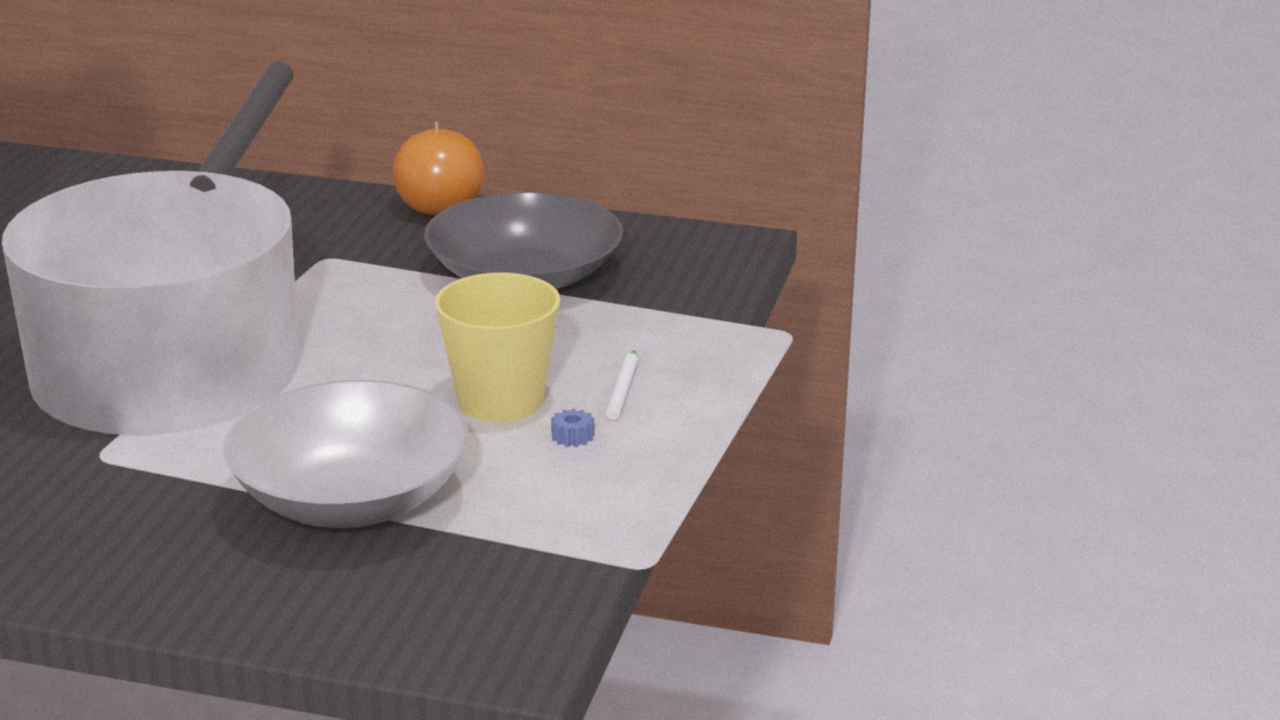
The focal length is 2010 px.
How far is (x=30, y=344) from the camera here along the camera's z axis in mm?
1403

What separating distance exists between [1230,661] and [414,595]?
1264 millimetres

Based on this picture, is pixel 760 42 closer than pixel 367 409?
No

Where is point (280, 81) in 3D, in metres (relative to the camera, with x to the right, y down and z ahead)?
(-0.290, -0.225, 1.625)

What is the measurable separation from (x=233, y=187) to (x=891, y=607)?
41.88 inches

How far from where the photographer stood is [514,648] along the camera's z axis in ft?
3.883

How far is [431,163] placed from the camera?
168.3 cm

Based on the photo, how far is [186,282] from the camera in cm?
135.1

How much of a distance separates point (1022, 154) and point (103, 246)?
2.245 meters

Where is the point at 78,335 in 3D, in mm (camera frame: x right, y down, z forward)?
(-380, -17, 1365)

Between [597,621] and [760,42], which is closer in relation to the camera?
[597,621]

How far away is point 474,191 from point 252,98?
21.1cm

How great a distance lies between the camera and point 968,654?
2.214m

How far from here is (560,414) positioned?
4.585ft

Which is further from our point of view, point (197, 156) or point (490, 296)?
point (197, 156)

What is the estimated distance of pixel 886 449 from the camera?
2601 millimetres

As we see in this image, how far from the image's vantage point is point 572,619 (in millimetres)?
1209
